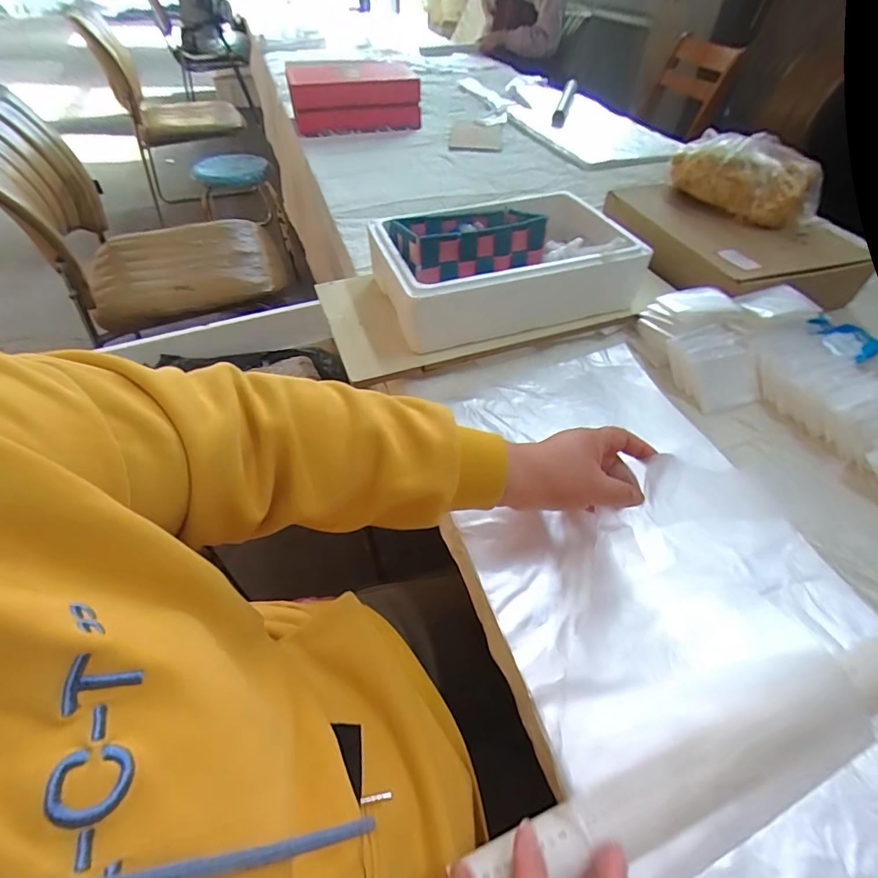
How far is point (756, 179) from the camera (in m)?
0.635
